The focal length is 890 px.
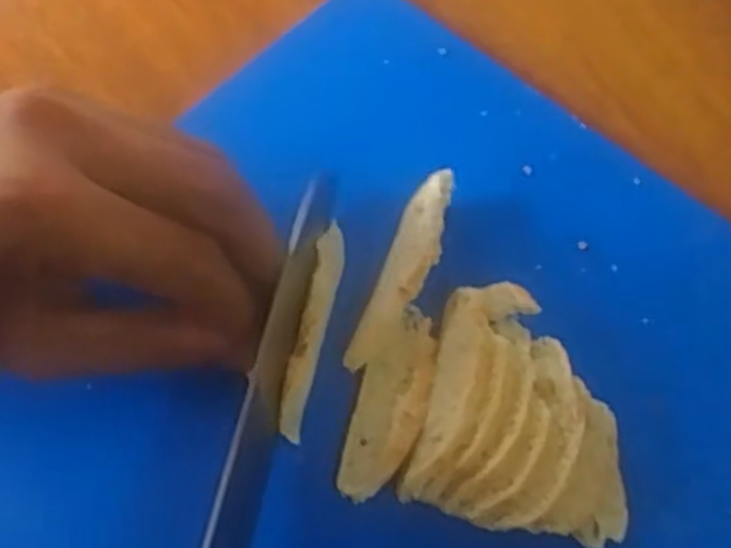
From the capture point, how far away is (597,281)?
289 mm

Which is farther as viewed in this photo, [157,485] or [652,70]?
[652,70]

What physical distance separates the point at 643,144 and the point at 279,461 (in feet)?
0.57

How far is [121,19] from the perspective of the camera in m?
0.36

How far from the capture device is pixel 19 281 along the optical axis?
231mm

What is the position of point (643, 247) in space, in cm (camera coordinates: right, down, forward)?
(9.3, -0.9, 29.3)

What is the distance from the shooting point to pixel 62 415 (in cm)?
28.6

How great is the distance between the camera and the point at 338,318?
28.6 centimetres

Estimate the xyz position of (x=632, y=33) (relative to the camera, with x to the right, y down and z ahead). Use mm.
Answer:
(105, -95, 345)

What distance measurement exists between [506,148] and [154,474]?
6.40 inches

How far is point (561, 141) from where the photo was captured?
1.032ft

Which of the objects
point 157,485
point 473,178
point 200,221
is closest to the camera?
point 200,221

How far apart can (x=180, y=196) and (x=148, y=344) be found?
5.0cm

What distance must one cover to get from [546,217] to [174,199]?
0.425 feet

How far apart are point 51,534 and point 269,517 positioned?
0.07 meters

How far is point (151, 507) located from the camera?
0.906ft

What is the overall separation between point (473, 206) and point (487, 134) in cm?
3.1

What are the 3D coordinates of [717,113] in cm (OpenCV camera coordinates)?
(13.2, -6.0, 32.6)

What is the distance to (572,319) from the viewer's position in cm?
28.6

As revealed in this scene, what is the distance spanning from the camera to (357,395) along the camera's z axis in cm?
27.5

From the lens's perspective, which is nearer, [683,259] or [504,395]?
[504,395]

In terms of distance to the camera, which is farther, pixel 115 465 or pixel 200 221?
pixel 115 465

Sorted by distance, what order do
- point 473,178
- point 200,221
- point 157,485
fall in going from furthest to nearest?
point 473,178 > point 157,485 > point 200,221
